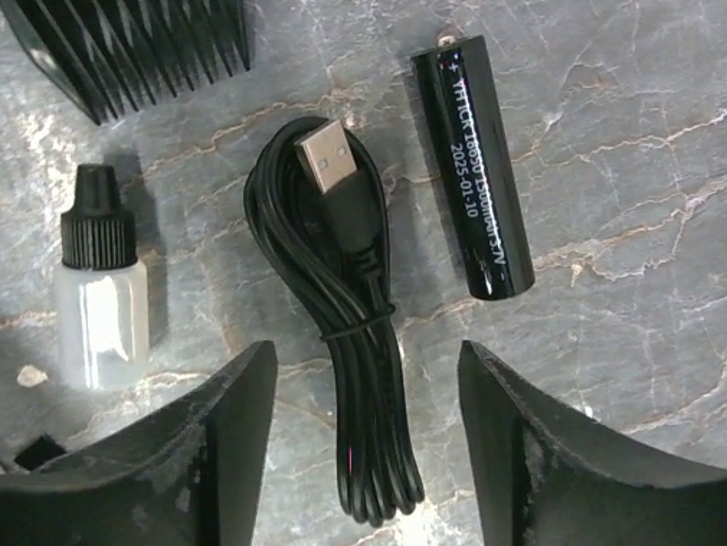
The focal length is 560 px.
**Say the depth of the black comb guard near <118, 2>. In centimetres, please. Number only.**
12.0

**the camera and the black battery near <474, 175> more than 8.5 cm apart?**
yes

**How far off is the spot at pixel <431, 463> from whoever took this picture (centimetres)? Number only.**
18.3

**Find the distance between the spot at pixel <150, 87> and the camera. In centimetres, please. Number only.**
13.3

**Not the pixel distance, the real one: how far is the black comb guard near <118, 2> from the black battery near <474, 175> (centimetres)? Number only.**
8.7

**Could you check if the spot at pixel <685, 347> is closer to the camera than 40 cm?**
yes

